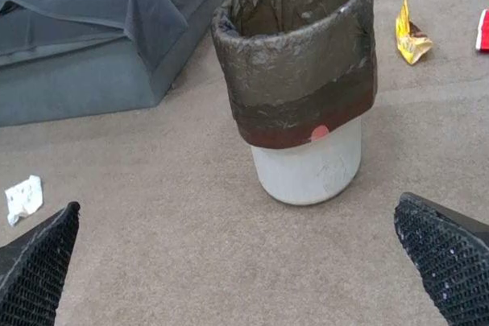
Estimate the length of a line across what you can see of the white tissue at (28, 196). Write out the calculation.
Physical size ~ 9.4 cm
Edge pixels: (7, 209), (42, 189)
Size in the image = sqrt((42 - 7)**2 + (209 - 189)**2) = 40 px
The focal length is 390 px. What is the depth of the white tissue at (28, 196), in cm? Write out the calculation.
Depth = focal length * physical size / size in the image = 390 * 9.4 / 40 = 91.7 cm
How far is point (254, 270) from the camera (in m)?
0.621
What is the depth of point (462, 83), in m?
0.806
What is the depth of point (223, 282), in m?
0.620
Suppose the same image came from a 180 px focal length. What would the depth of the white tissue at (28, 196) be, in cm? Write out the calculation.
Depth = focal length * physical size / size in the image = 180 * 9.4 / 40 = 42.3 cm
